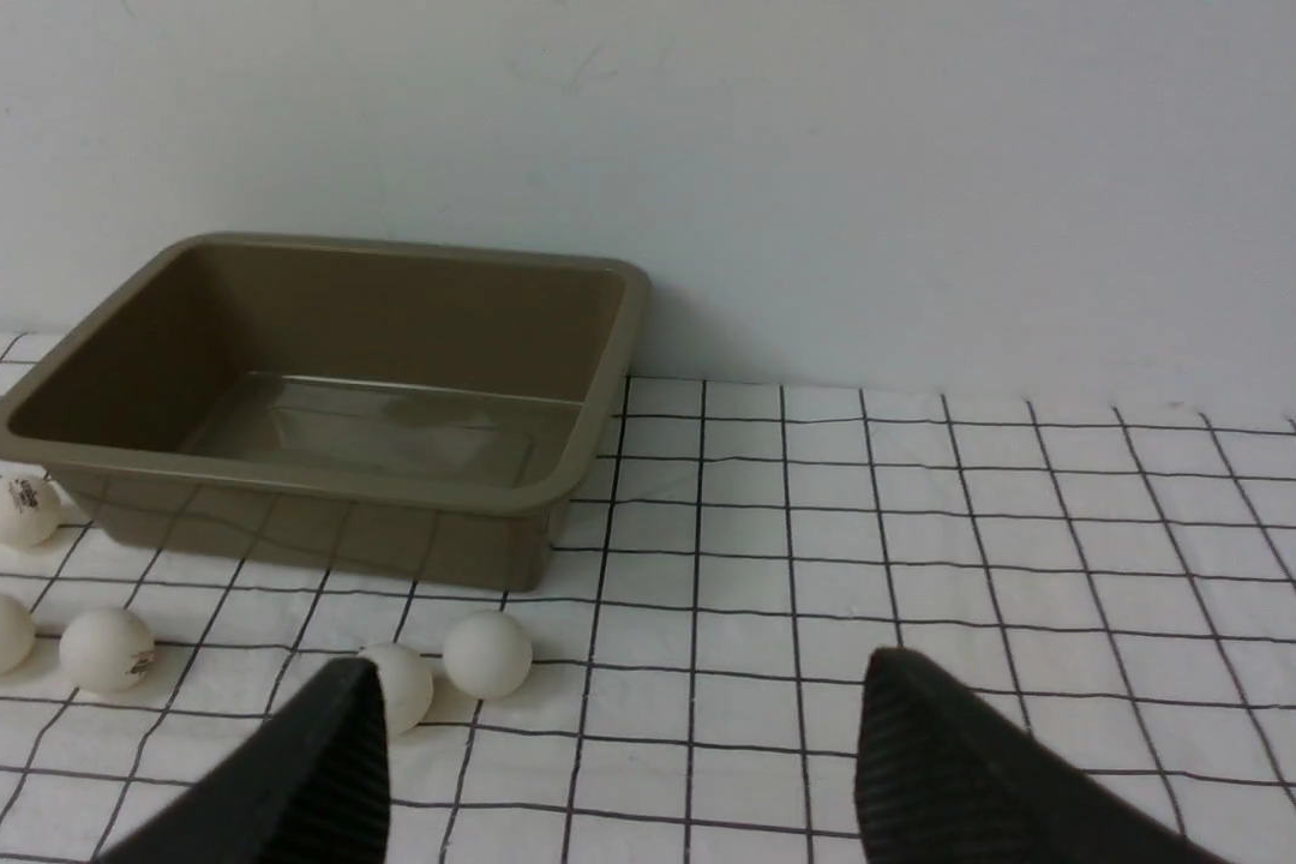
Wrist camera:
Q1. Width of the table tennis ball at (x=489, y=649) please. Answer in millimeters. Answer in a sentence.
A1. The width across the table tennis ball at (x=489, y=649) works out to 38 mm.

